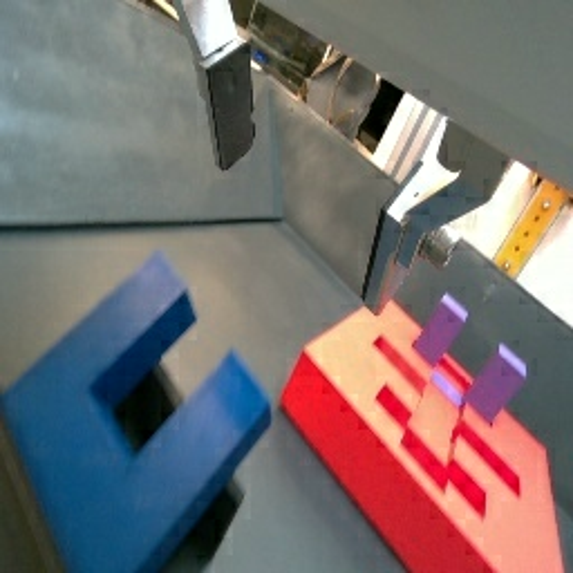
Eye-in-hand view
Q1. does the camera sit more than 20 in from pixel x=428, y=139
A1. yes

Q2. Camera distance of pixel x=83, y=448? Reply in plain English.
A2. Pixel x=83, y=448 lies at roughly 6.5 in from the camera.

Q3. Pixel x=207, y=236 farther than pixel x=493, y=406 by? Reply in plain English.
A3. Subtracting the depth of pixel x=493, y=406 from that of pixel x=207, y=236 gives 3.6 in.

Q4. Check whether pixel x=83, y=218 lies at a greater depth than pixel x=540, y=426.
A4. no

